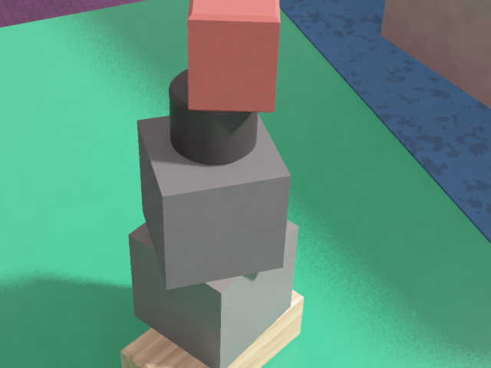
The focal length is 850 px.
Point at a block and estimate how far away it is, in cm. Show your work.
Pixel: (232, 54)
Edge pixels: (188, 56), (277, 56)
Size in pixels = 277 - 188 = 89 px
Actual size ≈ 2.7 cm
Depth = focal length × actual size / size in pixels = 850 × 2.7 / 89 = 25.8 cm
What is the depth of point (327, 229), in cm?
43.3
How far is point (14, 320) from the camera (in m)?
0.38
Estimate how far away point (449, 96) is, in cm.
52.8
